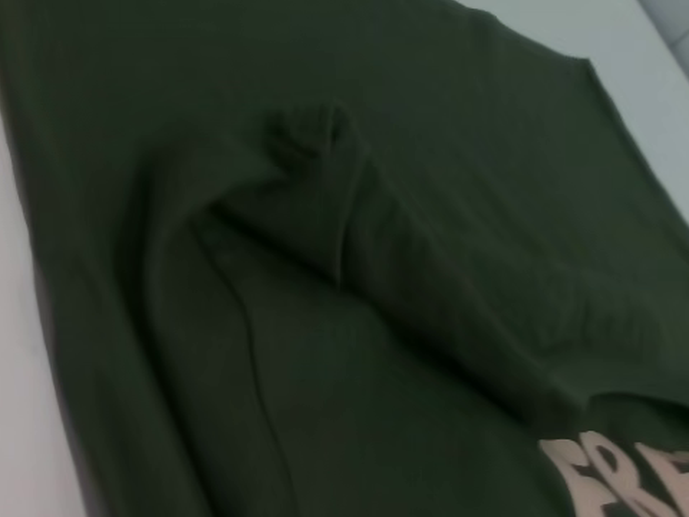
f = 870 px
<question>Nearer to camera: point (389,283), or point (465,10)?</question>
<answer>Point (389,283)</answer>
<question>Where along the depth axis is point (33,478), counting from the camera?</question>
<answer>About 21.3 cm</answer>
<question>depth from camera for point (477,84)</question>
<answer>About 52.7 cm</answer>
<question>Point (572,167) — depth?</question>
<answer>About 55.4 cm</answer>
<question>Depth of point (679,497) from the viewer?</question>
<answer>About 39.3 cm</answer>
